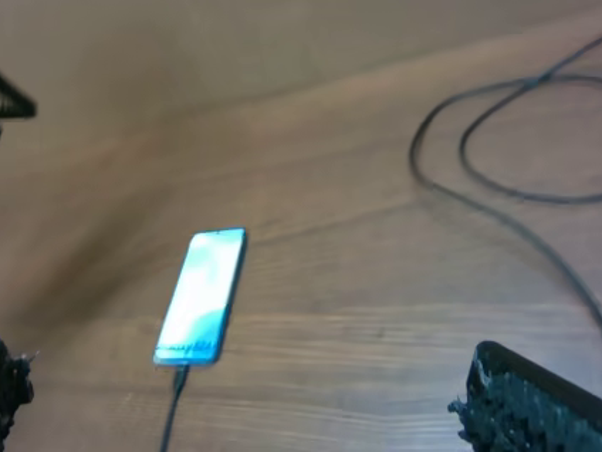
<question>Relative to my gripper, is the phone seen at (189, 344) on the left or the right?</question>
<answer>Looks like left.</answer>
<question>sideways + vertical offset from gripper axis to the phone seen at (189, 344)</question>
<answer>You'd move 61mm left and 262mm down.</answer>
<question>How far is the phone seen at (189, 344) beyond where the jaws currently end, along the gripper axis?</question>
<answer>That'd be 290mm.</answer>
